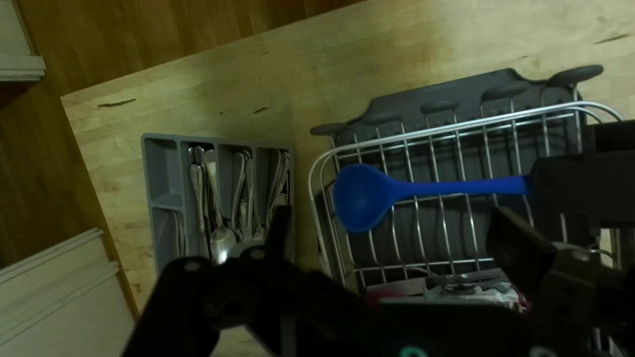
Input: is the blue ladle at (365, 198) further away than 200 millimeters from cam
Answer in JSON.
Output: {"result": true}
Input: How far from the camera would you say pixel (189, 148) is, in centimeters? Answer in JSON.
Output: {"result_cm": 56.8}
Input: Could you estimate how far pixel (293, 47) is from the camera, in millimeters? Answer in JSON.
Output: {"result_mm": 513}
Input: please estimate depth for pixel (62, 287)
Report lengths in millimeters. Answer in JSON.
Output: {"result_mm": 1743}
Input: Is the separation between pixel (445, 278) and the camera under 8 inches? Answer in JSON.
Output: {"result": false}
